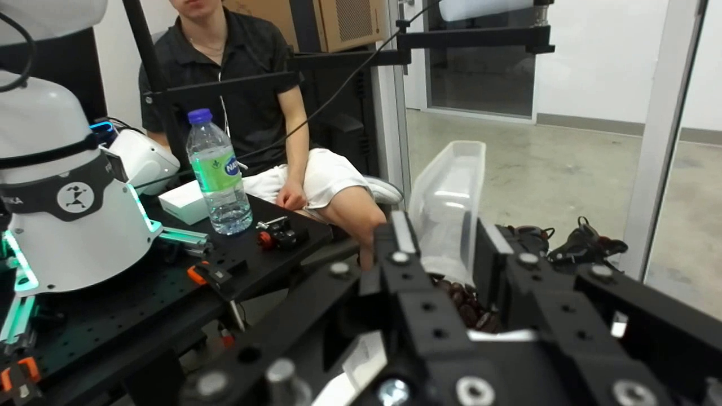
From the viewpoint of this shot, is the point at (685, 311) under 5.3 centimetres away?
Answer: nope
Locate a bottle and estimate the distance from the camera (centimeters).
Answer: (219, 172), 67 centimetres
